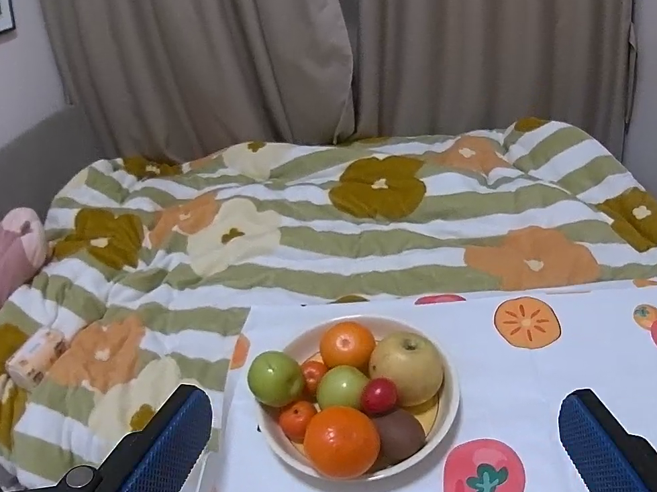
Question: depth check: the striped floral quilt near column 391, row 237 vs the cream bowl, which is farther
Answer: The striped floral quilt

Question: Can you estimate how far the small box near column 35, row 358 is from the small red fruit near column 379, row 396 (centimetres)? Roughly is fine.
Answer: Approximately 76 centimetres

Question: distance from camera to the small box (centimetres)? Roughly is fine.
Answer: Approximately 60 centimetres

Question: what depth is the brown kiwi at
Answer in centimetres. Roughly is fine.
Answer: Approximately 33 centimetres

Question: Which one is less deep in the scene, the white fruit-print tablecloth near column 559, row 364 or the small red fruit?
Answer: The small red fruit

